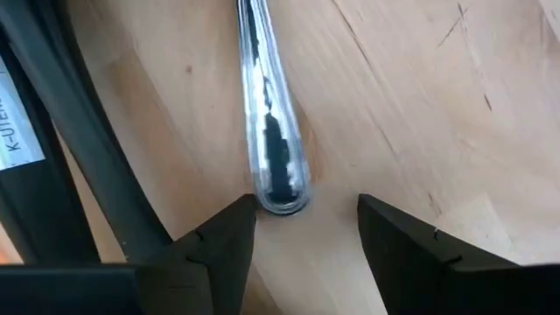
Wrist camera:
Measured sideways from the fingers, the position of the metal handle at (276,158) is 0.5 inches left.
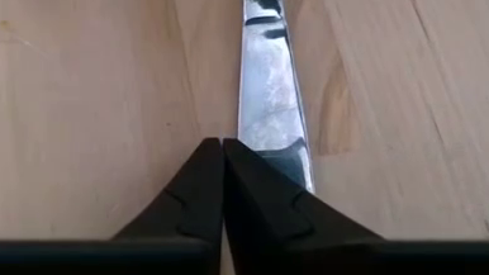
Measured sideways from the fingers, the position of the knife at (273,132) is 0.4 inches right.
